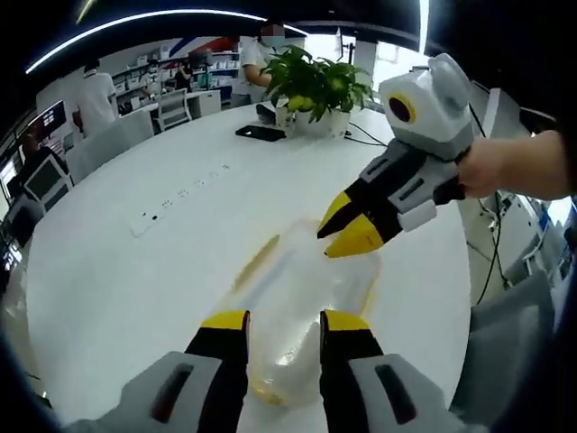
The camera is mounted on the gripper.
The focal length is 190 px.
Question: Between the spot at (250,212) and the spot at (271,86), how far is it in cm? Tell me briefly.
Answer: Roughly 49.9 cm.

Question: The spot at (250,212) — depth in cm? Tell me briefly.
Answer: Approximately 32.1 cm.

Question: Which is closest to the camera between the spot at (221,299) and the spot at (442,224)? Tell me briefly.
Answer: Looks like the spot at (221,299).

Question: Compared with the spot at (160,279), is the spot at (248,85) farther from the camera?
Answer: yes

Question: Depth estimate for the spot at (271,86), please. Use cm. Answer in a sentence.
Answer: It's roughly 53.1 cm from the lens.

